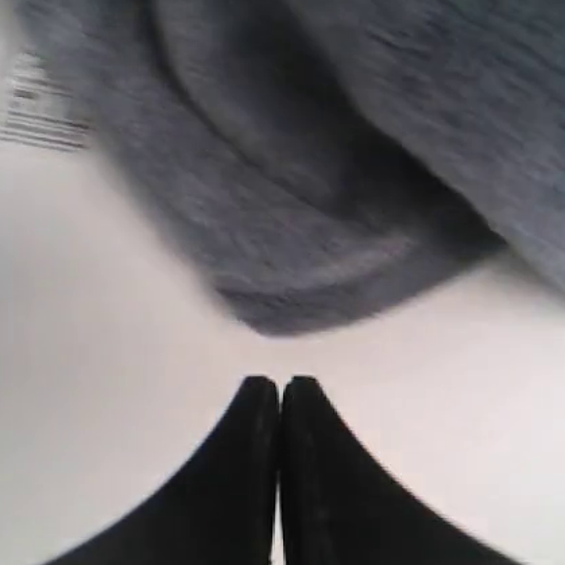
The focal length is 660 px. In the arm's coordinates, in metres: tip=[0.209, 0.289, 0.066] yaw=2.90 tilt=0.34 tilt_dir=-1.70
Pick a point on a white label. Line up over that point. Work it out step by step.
White label: at (39, 115)
Where the gripper would land: (281, 383)
Error right in the picture ≈ -0.074 m
Error up in the picture ≈ 0.079 m
Picture right, in the arm's axes = (cos(yaw), sin(yaw)) = (cos(2.90), sin(2.90)) = (-0.971, 0.239)
Picture up, in the arm's axes = (-sin(yaw), cos(yaw)) = (-0.239, -0.971)
Move = error right × picture right + error up × picture up = -0.074 × (-0.971, 0.239) + 0.079 × (-0.239, -0.971) = (0.053, -0.094) m
Goal = tip + move = (0.209, 0.289) + (0.053, -0.094) = (0.262, 0.195) m
Length of the move = √(0.053² + (-0.094)²) = 0.108 m
Lined up before moving (within 0.02 m)? 0.108 ≥ 0.02, so no
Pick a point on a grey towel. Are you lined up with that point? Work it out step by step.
Grey towel: at (286, 115)
Where the gripper would land: (281, 383)
Error right in the picture ≈ 0.000 m
Error up in the picture ≈ 0.072 m
Picture right, in the arm's axes = (cos(yaw), sin(yaw)) = (cos(2.90), sin(2.90)) = (-0.971, 0.239)
Picture up, in the arm's axes = (-sin(yaw), cos(yaw)) = (-0.239, -0.971)
Move = error right × picture right + error up × picture up = 0.000 × (-0.971, 0.239) + 0.072 × (-0.239, -0.971) = (-0.017, -0.070) m
Goal = tip + move = (0.209, 0.289) + (-0.017, -0.070) = (0.192, 0.219) m
Length of the move = √((-0.017)² + (-0.070)²) = 0.072 m
Lined up (within 0.02 m)? 0.072 ≥ 0.02, so no
